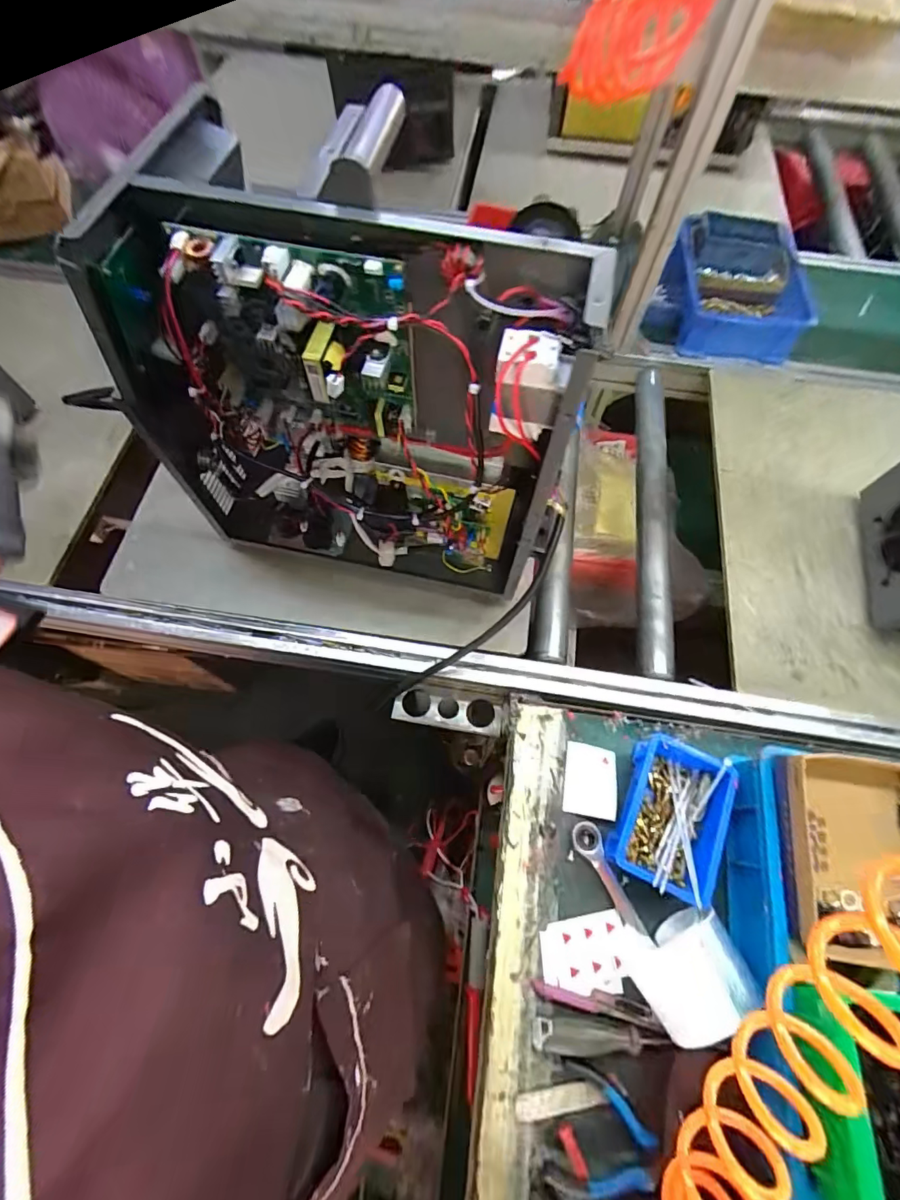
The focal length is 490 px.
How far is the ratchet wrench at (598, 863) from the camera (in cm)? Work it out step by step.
Opposite edges: (586, 820), (640, 934)
Actual size across the line of sight ≈ 13.7 cm
Size in the image = √((640 - 586)² + (934 - 820)²) = 126 px
Depth = focal length · actual size / size in the image = 490 · 13.7 / 126 = 53.3 cm
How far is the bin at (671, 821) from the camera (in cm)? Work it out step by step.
Opposite edges: (702, 751), (659, 893)
Actual size across the line of sight ≈ 16.5 cm
Size in the image = √((702 - 659)² + (893 - 751)²) = 148 px
Depth = focal length · actual size / size in the image = 490 · 16.5 / 148 = 54.6 cm
